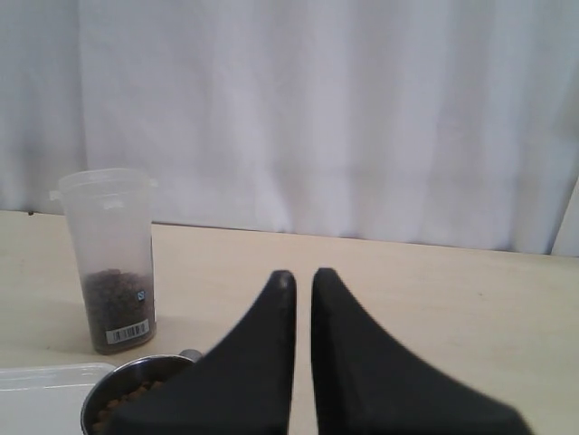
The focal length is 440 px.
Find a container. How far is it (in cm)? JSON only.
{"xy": [107, 201], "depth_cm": 37.4}
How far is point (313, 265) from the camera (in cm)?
61.4
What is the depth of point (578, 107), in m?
0.582
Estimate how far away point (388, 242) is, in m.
0.688
